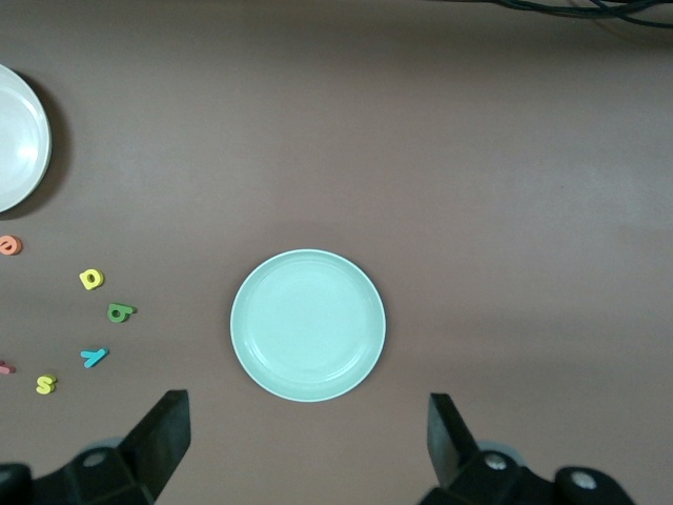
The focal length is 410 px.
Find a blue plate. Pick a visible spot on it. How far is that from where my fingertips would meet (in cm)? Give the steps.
Where the fingertips would meet: pixel (312, 402), depth: about 16.4 cm
Blue plate: pixel (307, 312), depth: about 54.1 cm
Ahead = object depth - fingertip depth = 54.1 - 16.4 = 37.7 cm
Right of the fingertips: about -3.1 cm
Down from the fingertips: about 1.8 cm
Total distance = sqrt(ahead^2 + right^2 + down^2) = sqrt(37.7^2 + (-3.1)^2 + 1.8^2) = 37.9 cm
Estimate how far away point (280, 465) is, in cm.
55.9
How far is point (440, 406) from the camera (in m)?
0.134
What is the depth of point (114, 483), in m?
0.097
